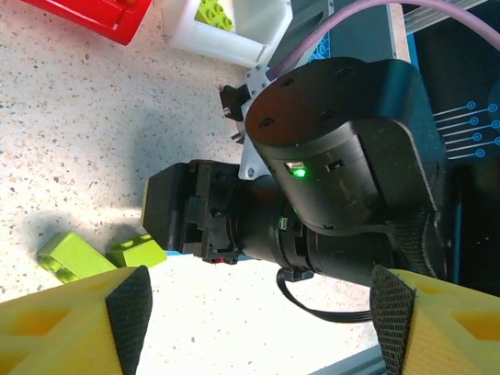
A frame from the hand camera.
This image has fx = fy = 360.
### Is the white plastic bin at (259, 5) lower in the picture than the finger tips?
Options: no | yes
no

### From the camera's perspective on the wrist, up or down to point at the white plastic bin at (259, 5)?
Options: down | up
up

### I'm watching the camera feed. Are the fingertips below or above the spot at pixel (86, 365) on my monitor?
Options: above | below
above

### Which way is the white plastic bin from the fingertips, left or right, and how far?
0.4 cm to the left.

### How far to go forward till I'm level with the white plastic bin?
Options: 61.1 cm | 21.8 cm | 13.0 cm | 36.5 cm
36.5 cm

